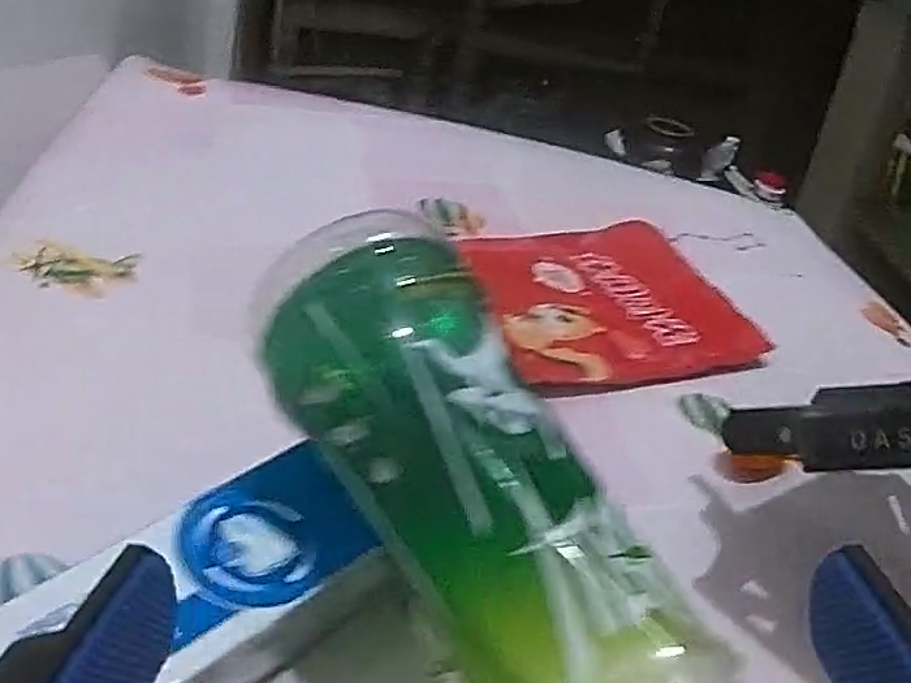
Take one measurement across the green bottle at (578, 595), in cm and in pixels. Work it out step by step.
Actual size ≈ 5.3 cm
Edge pixels: (451, 664), (653, 555)
Apparent size = √((653 - 451)² + (664 - 555)²) = 230 px
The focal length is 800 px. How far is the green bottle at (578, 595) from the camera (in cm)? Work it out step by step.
Distance = focal length × actual size / apparent size = 800 × 5.3 / 230 = 18.4 cm
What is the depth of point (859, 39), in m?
1.066
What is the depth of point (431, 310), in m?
0.200
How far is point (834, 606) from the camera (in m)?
0.102
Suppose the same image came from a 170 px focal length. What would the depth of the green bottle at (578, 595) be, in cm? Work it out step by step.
Distance = focal length × actual size / apparent size = 170 × 5.3 / 230 = 3.9 cm
